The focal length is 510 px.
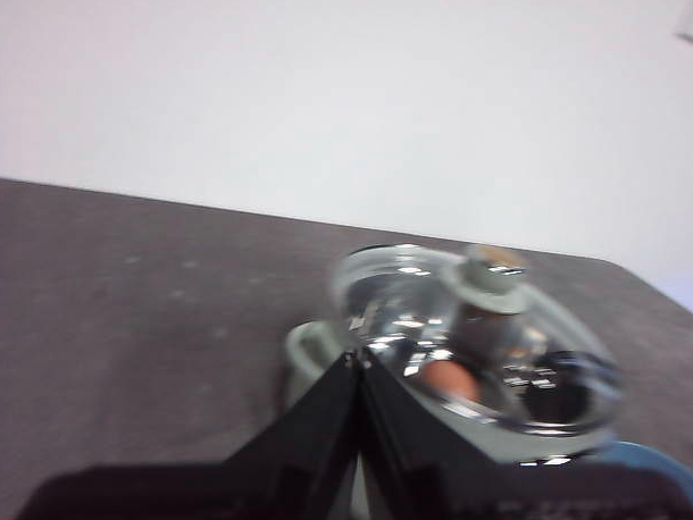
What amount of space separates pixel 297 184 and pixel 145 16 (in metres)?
0.320

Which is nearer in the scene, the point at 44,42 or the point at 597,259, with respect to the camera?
the point at 44,42

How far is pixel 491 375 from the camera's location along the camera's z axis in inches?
18.95

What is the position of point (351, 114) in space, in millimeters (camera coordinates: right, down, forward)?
(8, -234, 827)

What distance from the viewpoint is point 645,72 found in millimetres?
929

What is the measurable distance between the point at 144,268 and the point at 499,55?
2.094 ft

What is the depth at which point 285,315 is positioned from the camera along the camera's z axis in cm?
59.9

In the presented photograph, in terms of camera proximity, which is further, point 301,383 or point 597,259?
point 597,259

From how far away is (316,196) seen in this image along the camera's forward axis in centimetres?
88.8

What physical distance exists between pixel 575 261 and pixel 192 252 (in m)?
0.802

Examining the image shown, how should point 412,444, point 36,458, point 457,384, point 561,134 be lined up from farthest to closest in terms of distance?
1. point 561,134
2. point 457,384
3. point 36,458
4. point 412,444

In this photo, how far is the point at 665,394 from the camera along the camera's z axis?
67.3 cm

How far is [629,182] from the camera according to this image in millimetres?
1063

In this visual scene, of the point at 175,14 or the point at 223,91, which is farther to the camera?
the point at 223,91

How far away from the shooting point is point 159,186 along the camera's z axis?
79.9 cm

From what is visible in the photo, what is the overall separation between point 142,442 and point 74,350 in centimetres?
12.2

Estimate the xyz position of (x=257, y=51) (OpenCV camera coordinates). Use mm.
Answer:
(-127, -297, 740)

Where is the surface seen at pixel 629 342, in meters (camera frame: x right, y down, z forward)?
(0.436, 0.127, 0.789)

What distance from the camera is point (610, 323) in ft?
2.754

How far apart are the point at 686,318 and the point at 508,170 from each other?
43.2cm

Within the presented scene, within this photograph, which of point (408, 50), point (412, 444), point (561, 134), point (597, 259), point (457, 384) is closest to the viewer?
point (412, 444)

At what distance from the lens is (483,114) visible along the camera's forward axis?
89.2 cm

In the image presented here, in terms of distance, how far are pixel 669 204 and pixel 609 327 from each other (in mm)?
487
